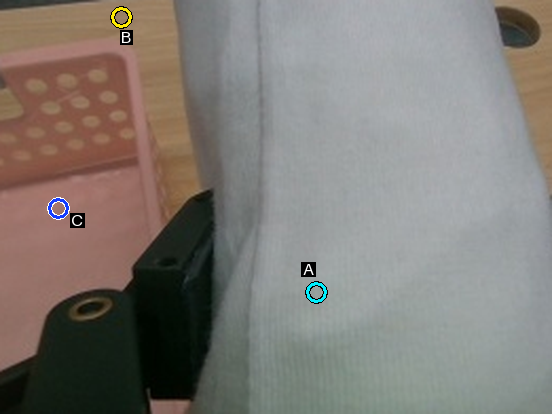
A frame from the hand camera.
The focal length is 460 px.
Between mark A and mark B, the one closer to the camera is mark A.
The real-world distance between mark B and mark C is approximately 18 cm.
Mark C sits 30 cm from the camera.
